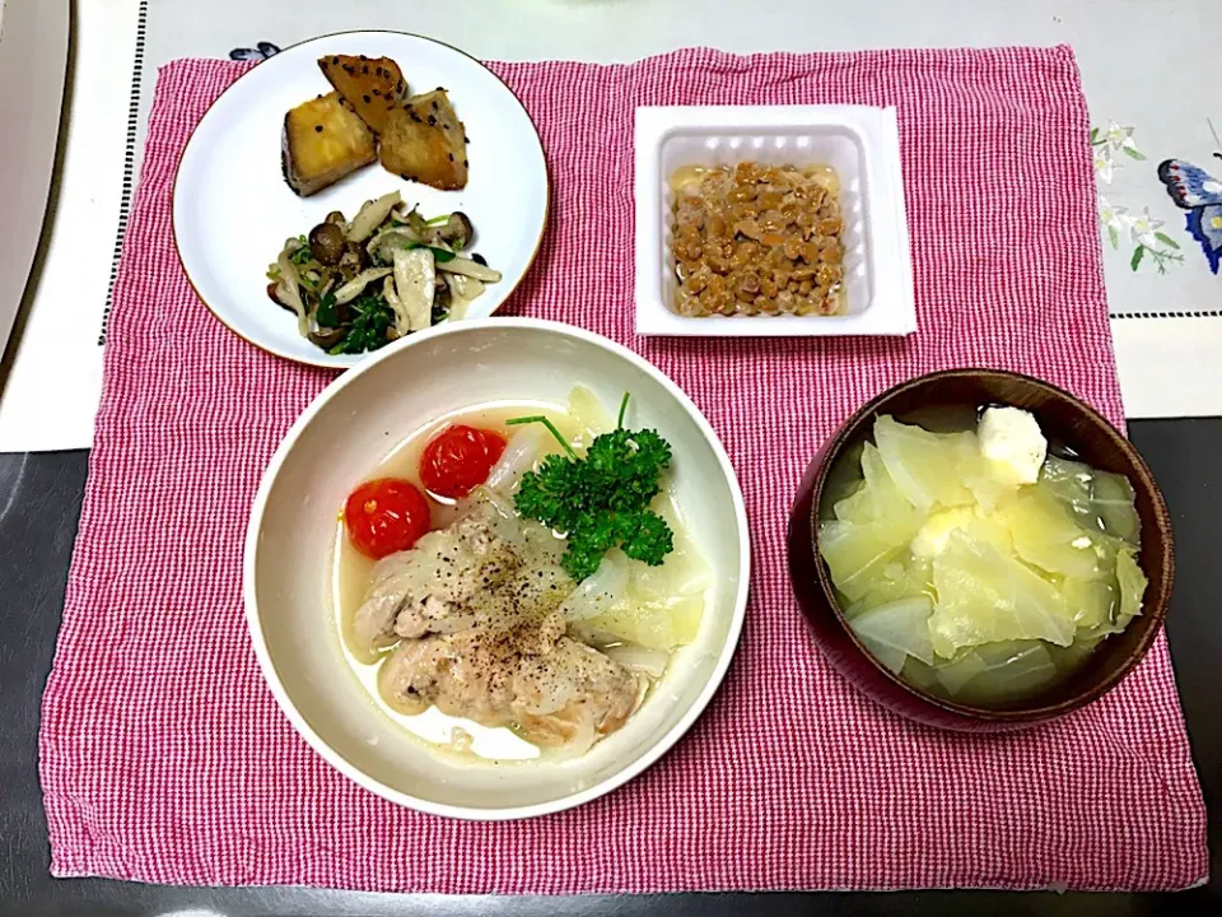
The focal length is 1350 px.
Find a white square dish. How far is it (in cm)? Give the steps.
Pixel: (796, 147)
Edges: (635, 177), (908, 236)
Size in pixels = √((908 - 635)² + (236 - 177)²) = 279 px
Actual size ≈ 10.6 cm
Distance = focal length × actual size / size in pixels = 1350 × 10.6 / 279 = 51.3 cm
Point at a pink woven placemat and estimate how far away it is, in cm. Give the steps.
Pixel: (780, 708)
Edges: (59, 664), (1119, 414)
Size in pixels = √((1119 - 59)² + (664 - 414)²) = 1089 px
Actual size ≈ 39.4 cm
Distance = focal length × actual size / size in pixels = 1350 × 39.4 / 1089 = 48.8 cm
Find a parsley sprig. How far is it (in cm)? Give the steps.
Pixel: (601, 496)
Edges: (507, 422), (674, 536)
Size in pixels = √((674 - 507)² + (536 - 422)²) = 202 px
Actual size ≈ 6.9 cm
Distance = focal length × actual size / size in pixels = 1350 × 6.9 / 202 = 46.1 cm
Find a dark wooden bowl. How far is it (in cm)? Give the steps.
Pixel: (1057, 427)
Edges: (797, 595), (1164, 503)
Size in pixels = √((1164 - 797)² + (595 - 503)²) = 378 px
Actual size ≈ 11.8 cm
Distance = focal length × actual size / size in pixels = 1350 × 11.8 / 378 = 42.1 cm
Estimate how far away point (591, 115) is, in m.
0.550
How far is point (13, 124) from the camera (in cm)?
53.3
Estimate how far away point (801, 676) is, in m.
0.483
